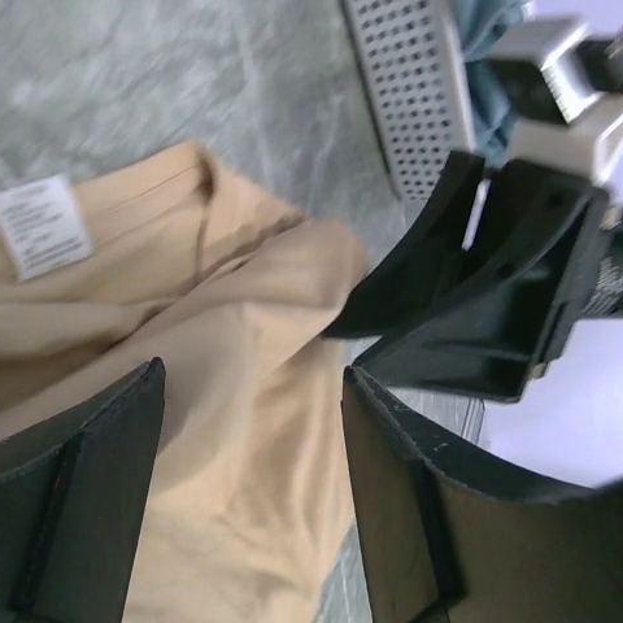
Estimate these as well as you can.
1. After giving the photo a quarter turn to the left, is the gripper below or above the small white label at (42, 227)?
above
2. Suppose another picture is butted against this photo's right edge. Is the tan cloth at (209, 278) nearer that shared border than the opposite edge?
no
